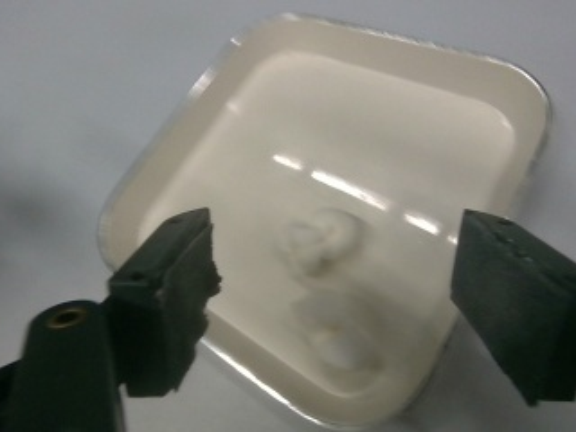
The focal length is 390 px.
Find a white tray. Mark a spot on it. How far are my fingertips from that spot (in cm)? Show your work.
Where the fingertips would meet: pixel (325, 238), depth ≈ 11.2 cm
White tray: pixel (369, 125), depth ≈ 18.2 cm
Ahead = object depth - fingertip depth = 18.2 - 11.2 = 7.0 cm
Right of the fingertips ≈ 2.6 cm
Down from the fingertips ≈ -4.9 cm
Distance = √(ahead² + right² + down²) = √(7.0² + 2.6² + (-4.9)²) = 8.9 cm
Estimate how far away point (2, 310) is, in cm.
20.2
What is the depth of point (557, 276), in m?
0.069
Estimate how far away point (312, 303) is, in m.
0.155
